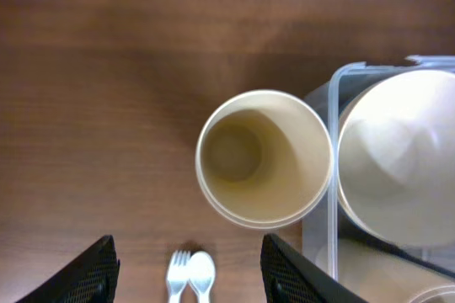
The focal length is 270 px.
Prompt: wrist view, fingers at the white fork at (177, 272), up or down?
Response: down

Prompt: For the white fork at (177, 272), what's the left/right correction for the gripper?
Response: 0.7 in to the left

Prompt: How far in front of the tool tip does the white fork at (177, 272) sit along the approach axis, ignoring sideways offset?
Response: approx. 6.8 in

